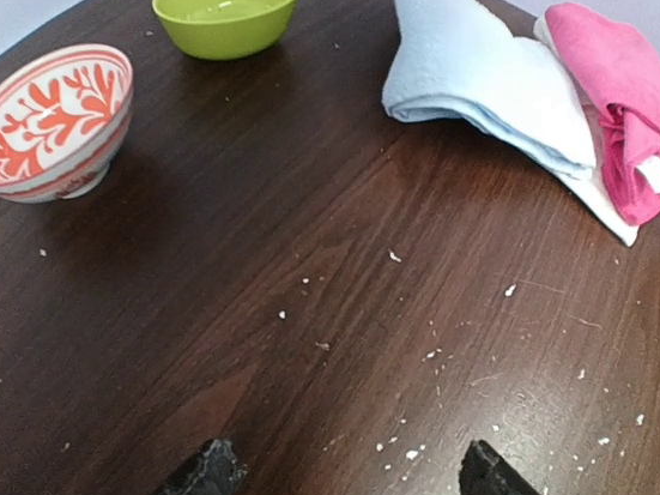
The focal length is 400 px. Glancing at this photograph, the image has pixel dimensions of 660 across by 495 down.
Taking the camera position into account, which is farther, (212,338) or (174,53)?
(174,53)

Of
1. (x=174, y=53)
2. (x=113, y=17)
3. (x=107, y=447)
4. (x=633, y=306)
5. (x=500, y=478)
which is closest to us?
(x=500, y=478)

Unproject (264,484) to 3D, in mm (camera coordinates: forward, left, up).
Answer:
(155, 30, -104)

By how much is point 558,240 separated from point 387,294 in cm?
12.2

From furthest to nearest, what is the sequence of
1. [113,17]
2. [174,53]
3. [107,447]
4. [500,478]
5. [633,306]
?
[113,17]
[174,53]
[633,306]
[107,447]
[500,478]

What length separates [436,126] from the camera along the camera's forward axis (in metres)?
0.27

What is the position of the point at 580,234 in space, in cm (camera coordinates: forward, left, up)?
(23.2, -16.6, 0.9)

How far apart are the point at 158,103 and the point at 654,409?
0.39 meters

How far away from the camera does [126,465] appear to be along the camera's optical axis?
15.2cm

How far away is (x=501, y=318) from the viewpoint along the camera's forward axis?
20.1cm

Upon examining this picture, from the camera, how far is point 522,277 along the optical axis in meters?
0.21

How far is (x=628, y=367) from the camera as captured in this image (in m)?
0.19

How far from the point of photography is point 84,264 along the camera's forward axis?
0.20m

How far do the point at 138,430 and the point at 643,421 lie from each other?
0.28 metres

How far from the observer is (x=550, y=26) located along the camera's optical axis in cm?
29.3

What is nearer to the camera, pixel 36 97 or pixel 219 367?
pixel 219 367

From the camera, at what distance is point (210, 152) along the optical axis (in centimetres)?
24.2

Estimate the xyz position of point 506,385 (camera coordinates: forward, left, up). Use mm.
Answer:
(183, -89, -70)

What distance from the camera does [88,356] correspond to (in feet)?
0.57

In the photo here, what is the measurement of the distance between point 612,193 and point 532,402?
6.70 inches

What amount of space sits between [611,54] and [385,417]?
32.8 centimetres

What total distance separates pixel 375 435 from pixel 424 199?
0.14 metres
